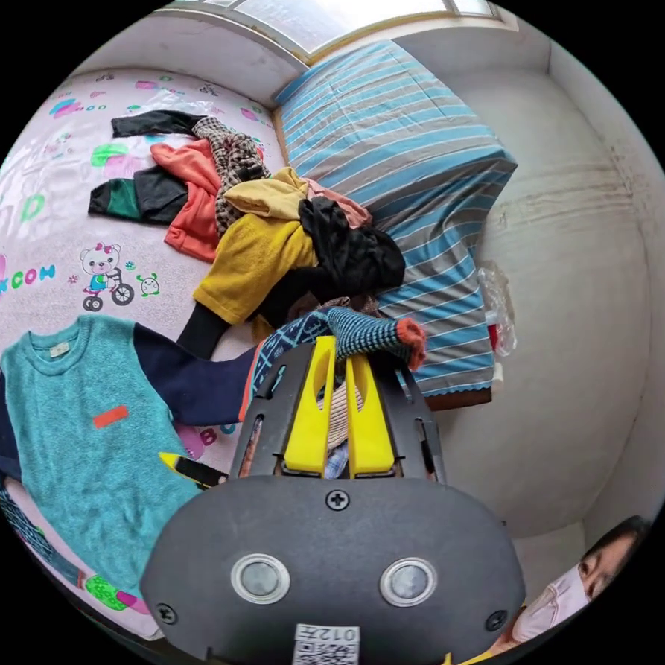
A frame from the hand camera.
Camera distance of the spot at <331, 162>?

around 80.7 centimeters

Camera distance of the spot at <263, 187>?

around 49.7 centimeters

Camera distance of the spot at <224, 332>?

around 54.2 centimeters

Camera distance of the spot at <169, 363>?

around 37.8 centimeters

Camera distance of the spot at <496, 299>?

around 80.3 centimeters

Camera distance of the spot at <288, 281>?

around 60.7 centimeters

